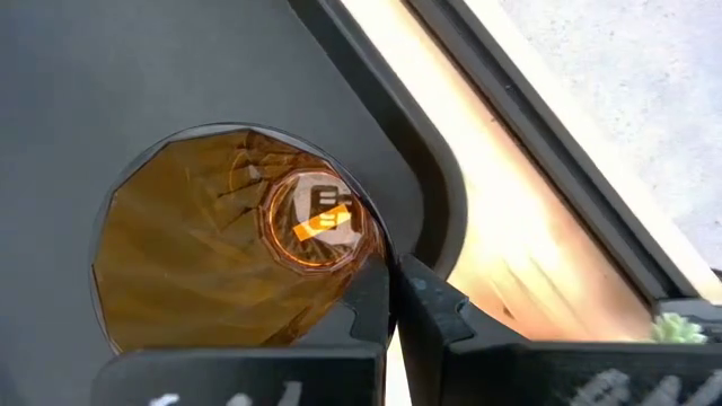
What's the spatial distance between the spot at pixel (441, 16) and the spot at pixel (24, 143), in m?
approx. 0.291 meters
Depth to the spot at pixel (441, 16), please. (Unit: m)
approx. 0.212 meters
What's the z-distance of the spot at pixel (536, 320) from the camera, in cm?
approx. 22.3 centimeters
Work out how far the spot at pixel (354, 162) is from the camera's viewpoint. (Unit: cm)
approx. 23.5 centimeters
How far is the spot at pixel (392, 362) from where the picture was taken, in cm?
approx. 22.9 centimeters
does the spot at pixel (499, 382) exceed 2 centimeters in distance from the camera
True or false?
true
